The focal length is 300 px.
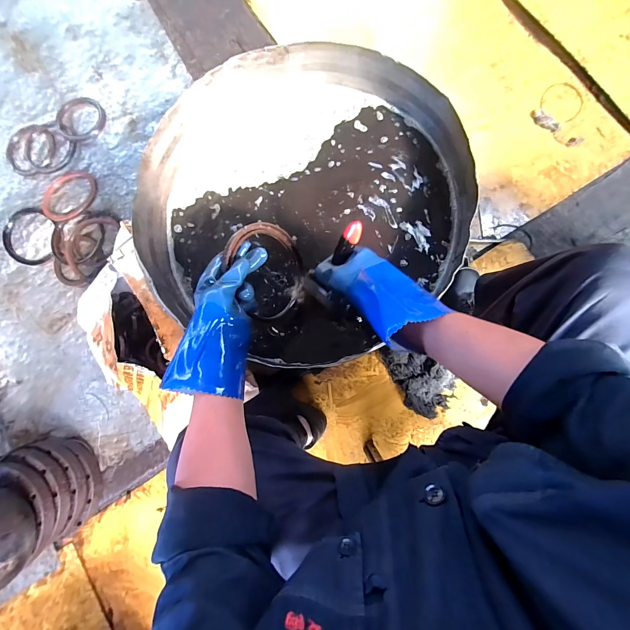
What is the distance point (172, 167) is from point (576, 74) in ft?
3.564

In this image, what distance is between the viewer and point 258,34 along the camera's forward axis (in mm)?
920

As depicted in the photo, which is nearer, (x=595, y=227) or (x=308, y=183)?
(x=308, y=183)

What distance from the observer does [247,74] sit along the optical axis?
528mm

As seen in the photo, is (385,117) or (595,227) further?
(595,227)

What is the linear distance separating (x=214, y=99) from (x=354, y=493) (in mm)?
675

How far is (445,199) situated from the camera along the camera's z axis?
1.793ft

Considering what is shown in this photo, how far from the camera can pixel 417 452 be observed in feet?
1.240

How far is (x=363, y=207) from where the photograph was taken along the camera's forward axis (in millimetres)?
555

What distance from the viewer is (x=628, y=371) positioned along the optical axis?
0.811 ft

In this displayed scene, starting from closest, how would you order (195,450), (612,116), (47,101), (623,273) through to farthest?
(195,450)
(623,273)
(612,116)
(47,101)

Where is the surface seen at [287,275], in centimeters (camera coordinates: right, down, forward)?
(-5.1, -7.3, 55.5)

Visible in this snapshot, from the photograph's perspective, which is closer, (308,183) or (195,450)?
(195,450)

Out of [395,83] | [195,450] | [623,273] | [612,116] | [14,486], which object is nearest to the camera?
[195,450]

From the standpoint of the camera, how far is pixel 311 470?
0.416 meters

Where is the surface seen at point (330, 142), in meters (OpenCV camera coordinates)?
(0.029, -0.333, 0.576)

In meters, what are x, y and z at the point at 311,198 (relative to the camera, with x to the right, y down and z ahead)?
(-0.006, -0.220, 0.566)

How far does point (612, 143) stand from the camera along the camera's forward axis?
796mm

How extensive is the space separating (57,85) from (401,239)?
1.148m

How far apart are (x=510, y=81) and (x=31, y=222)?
142.2cm

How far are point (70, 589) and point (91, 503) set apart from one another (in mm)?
249

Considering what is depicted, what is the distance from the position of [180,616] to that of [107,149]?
42.93 inches

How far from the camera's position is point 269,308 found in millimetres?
550
